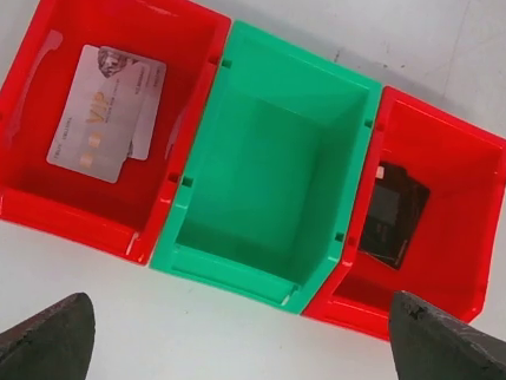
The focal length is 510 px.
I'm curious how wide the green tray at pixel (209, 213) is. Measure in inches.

4.7 inches

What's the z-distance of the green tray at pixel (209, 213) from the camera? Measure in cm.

41.4 centimetres

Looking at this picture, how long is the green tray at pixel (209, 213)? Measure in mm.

189 millimetres

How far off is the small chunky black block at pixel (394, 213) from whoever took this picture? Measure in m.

0.451 metres

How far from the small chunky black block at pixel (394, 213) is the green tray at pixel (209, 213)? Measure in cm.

16.6 centimetres

